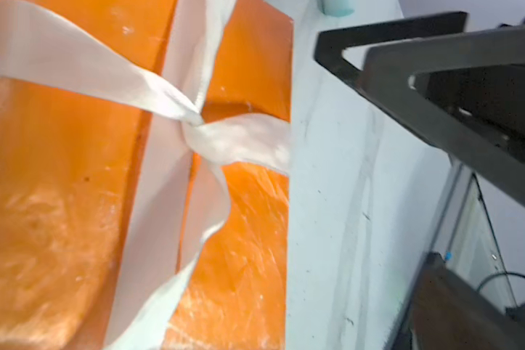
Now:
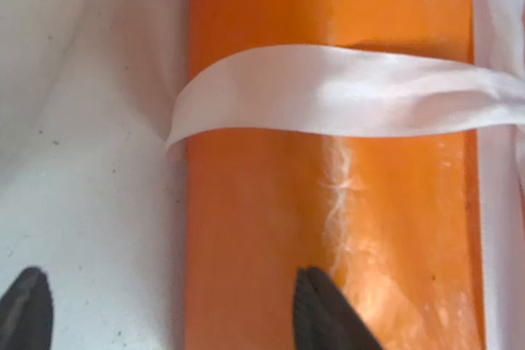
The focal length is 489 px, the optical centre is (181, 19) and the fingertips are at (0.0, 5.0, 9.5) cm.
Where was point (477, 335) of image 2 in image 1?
[116, 245]
